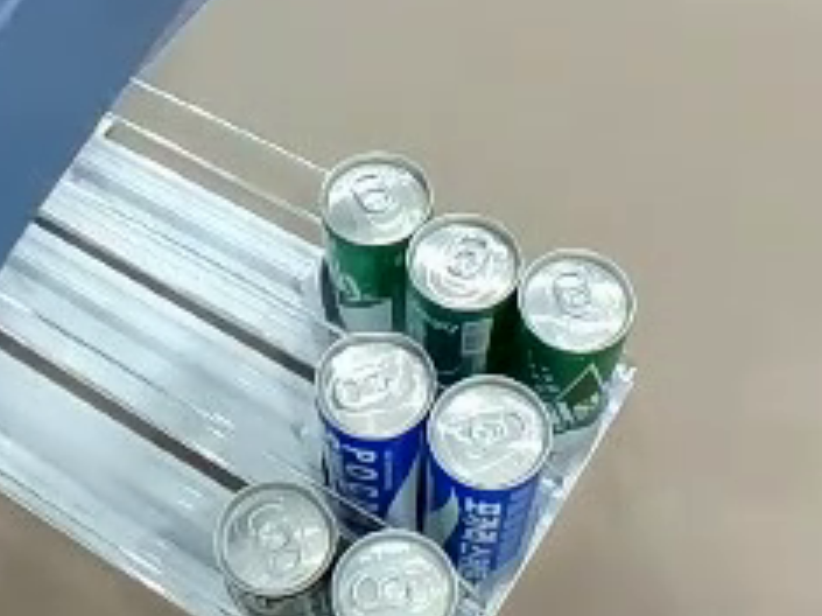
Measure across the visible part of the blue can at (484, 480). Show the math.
Actual size ≈ 4.4 cm
Edges: (428, 474), (536, 487)
Size in the image = √((536 - 428)² + (487 - 474)²) = 109 px
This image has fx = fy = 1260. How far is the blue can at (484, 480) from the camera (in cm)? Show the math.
Distance from the camera = focal length · actual size / size in the image = 1260 · 4.4 / 109 = 50.9 cm
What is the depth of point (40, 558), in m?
0.656
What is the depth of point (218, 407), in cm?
68.1
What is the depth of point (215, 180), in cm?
75.6
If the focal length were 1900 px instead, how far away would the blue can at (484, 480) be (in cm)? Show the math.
Distance from the camera = focal length · actual size / size in the image = 1900 · 4.4 / 109 = 76.7 cm
